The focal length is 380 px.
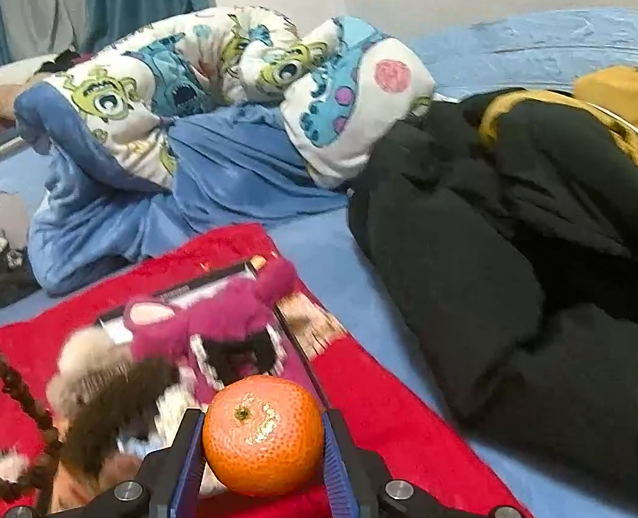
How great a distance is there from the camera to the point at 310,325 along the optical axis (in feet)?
1.211

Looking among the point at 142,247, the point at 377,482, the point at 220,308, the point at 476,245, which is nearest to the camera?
the point at 377,482

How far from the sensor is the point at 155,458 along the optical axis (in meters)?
0.080

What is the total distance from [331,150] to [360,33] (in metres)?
0.303

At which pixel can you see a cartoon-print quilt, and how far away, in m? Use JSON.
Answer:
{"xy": [203, 87], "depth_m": 0.968}

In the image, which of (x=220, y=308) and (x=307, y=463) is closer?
(x=307, y=463)

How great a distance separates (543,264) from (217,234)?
57.3 centimetres

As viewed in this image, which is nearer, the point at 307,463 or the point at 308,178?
the point at 307,463

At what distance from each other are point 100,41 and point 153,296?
5.727ft

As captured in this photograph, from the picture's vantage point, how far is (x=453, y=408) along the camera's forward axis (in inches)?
8.12

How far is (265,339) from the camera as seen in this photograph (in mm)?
259

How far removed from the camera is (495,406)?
185mm

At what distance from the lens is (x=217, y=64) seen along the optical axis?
974 mm

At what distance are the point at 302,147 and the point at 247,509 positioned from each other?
2.419ft

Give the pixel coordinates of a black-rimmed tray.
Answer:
[300, 349]

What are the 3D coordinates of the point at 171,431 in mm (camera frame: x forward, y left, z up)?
(182, 82, -96)

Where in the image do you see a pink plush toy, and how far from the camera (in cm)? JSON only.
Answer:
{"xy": [203, 319], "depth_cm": 29.0}

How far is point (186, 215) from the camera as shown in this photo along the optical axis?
2.521 feet

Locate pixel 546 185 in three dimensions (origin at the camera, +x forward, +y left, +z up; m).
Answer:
(0.220, -0.156, 0.056)

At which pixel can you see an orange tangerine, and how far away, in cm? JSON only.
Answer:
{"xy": [264, 440], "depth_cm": 9.0}

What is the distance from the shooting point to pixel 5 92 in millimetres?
857
